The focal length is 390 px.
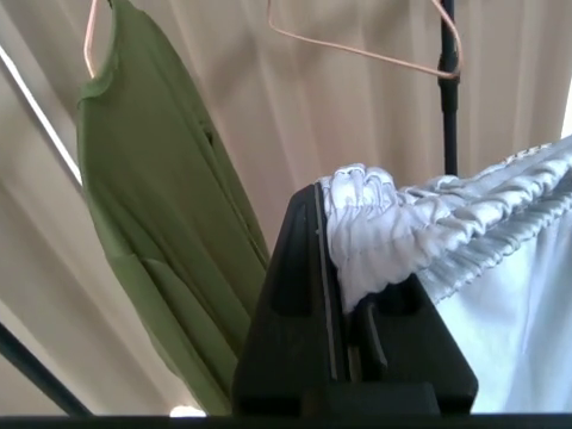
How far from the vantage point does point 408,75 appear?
0.812 meters

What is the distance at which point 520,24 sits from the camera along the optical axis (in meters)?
0.878

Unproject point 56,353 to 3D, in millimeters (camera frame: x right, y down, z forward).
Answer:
(-434, 263, 745)

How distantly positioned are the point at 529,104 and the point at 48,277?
118.4 cm

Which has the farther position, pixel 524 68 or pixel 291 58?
pixel 524 68

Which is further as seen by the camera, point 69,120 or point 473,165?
point 473,165

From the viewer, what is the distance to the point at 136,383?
85.9cm

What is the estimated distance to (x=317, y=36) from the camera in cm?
69.0

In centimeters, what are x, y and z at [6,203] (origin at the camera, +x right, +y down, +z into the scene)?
(-42.3, -1.7, 59.7)

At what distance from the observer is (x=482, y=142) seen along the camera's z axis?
98.6 cm

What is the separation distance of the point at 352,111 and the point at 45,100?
529 mm

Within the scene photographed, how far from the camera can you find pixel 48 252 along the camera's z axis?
0.655 m

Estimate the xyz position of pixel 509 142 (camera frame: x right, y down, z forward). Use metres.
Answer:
(0.613, -0.199, 1.035)

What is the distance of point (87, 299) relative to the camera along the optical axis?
0.720 metres

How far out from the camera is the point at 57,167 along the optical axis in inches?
23.55

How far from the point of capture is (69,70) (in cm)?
55.7

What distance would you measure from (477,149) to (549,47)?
0.314 meters

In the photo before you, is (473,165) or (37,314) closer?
(37,314)

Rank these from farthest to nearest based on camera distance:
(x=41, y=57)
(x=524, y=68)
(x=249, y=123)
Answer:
(x=524, y=68) > (x=249, y=123) > (x=41, y=57)

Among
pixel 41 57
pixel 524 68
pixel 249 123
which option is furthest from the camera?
pixel 524 68

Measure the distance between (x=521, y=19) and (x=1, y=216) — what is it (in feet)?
3.673

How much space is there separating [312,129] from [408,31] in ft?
0.903

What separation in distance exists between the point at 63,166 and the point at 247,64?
33.2cm
